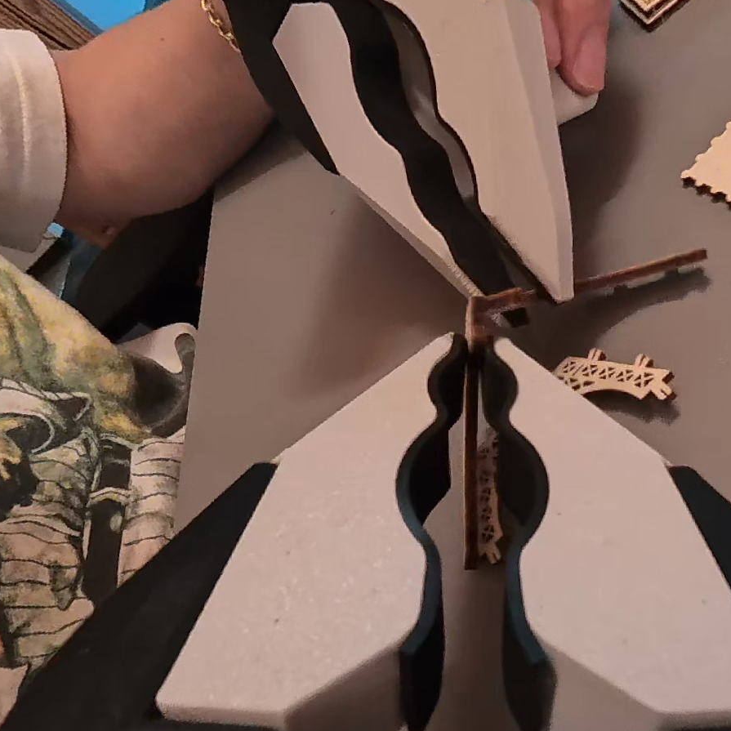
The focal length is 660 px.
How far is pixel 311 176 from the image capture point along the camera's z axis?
32.0cm

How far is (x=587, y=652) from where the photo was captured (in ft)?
0.211

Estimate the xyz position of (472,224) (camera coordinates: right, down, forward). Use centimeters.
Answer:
(2.9, -3.5, 16.5)

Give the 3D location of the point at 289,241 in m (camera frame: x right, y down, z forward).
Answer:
(-0.030, -0.055, 0.307)

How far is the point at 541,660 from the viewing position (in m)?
0.065

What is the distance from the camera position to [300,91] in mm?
185

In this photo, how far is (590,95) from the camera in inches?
6.74

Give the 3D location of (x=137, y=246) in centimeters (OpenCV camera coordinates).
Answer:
(-15.6, -8.5, 51.5)

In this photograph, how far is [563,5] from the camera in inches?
6.57

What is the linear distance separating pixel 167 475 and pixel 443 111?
0.727 feet

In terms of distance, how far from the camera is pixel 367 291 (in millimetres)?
248

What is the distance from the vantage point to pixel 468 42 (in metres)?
0.142

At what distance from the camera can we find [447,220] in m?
0.163
